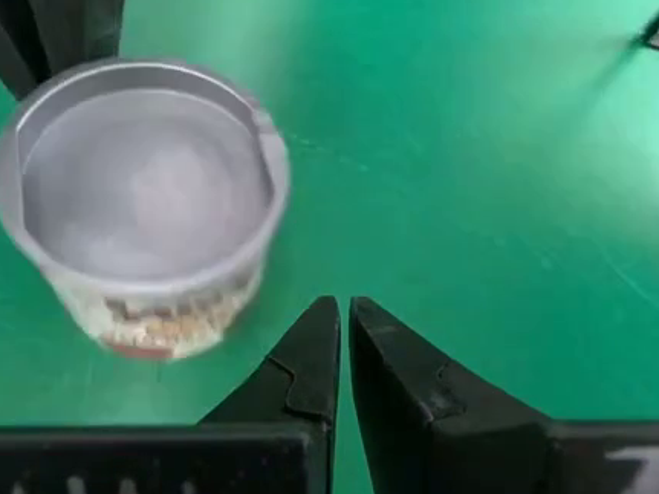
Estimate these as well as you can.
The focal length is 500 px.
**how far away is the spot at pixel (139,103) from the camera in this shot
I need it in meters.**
Approximately 0.120 meters.

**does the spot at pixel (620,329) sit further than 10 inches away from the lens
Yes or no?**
No.

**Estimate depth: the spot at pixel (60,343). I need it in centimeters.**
Approximately 13.9 centimeters.

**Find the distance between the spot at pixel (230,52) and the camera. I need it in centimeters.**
Approximately 20.7 centimeters.

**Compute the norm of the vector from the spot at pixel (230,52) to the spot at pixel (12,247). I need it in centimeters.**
Approximately 11.5 centimeters.

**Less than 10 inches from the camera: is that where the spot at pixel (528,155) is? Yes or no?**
Yes.

